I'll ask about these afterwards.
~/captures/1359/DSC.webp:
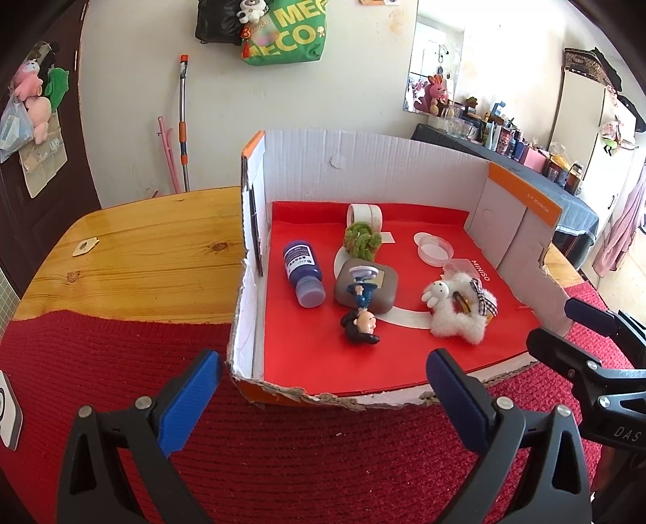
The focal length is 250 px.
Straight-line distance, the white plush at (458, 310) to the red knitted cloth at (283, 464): 165 mm.
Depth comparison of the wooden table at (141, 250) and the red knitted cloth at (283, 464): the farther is the wooden table.
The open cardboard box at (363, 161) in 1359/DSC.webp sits 241 mm from the camera.
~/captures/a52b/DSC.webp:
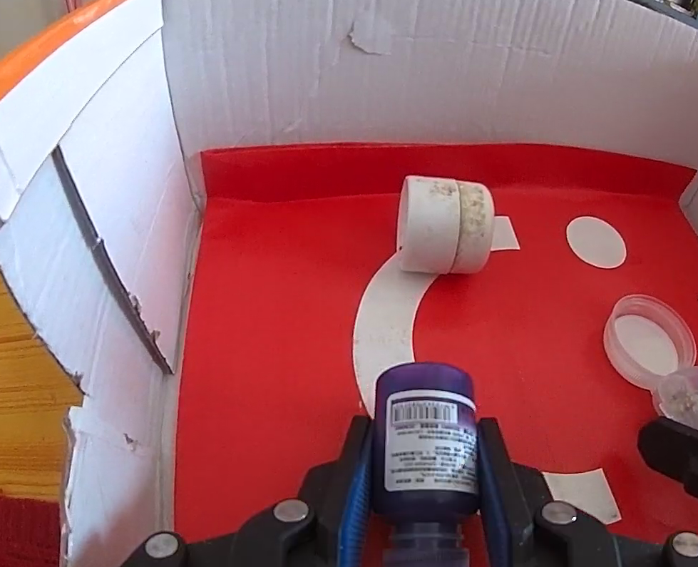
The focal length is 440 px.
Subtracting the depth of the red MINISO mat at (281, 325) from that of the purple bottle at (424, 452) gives -59 mm.
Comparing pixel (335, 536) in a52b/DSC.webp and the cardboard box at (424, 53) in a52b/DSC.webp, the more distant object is the cardboard box at (424, 53) in a52b/DSC.webp.
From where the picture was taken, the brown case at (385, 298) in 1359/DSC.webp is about 179 mm away.
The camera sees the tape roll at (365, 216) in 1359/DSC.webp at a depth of 239 mm.
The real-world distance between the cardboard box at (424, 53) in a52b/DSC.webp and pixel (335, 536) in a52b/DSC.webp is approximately 162 mm.
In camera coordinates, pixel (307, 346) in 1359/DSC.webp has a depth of 163 mm.
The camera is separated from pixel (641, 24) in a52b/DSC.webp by 134 mm.
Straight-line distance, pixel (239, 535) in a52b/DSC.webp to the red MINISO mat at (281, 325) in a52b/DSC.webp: 88 mm.
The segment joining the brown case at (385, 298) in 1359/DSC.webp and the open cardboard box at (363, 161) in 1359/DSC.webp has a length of 153 mm.
